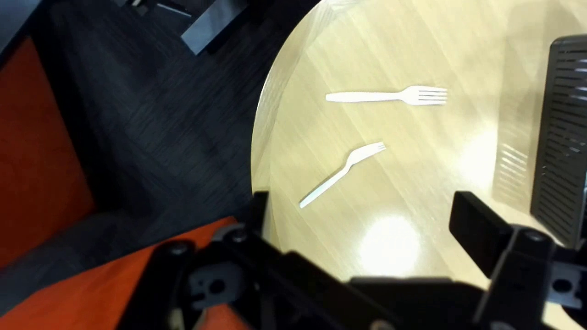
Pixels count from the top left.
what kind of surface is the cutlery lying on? a light wood tabletop
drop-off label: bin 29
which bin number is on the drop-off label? bin 29
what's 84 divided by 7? 84 divided by 7 is 12.
What's the distance to the flat white fork located at column 386, row 96 from the camera position? ~47 cm
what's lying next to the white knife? a white plastic fork
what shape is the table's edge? The table's edge is curved, like part of a circle.
